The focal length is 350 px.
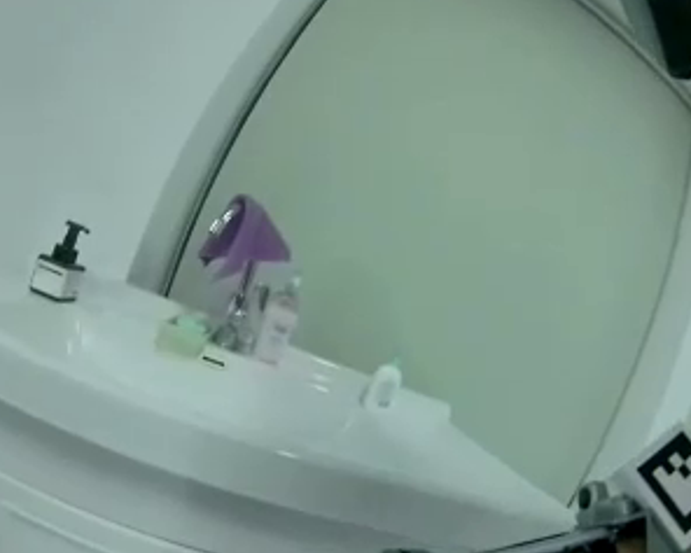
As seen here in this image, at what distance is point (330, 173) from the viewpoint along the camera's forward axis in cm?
98.8

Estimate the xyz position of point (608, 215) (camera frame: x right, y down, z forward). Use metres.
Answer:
(0.920, -0.270, 1.088)

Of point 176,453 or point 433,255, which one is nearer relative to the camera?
point 176,453

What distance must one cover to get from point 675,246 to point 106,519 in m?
1.832

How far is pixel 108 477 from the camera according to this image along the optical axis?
26.6cm

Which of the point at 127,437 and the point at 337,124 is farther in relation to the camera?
the point at 337,124

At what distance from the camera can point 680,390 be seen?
885mm

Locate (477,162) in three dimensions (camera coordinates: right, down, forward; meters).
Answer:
(0.385, -0.361, 1.041)

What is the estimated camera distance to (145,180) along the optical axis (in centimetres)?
75.9

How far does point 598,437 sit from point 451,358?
722 mm

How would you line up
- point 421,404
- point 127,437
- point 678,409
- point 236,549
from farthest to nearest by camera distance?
point 678,409
point 421,404
point 236,549
point 127,437

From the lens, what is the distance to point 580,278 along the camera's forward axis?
1.050 m

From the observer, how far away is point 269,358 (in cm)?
68.1

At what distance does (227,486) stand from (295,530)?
92mm

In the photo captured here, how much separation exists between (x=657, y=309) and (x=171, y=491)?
5.243 feet

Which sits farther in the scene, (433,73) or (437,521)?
(433,73)

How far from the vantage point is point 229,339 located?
26.30 inches

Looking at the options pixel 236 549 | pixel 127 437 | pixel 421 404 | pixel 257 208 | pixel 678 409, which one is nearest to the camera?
pixel 127 437

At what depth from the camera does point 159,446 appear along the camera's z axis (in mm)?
242

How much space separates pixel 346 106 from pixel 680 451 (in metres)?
1.070

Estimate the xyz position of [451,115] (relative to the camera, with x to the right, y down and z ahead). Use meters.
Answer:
(0.303, -0.501, 1.046)

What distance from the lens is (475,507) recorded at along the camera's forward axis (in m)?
0.261

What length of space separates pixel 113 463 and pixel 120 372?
7.61 inches
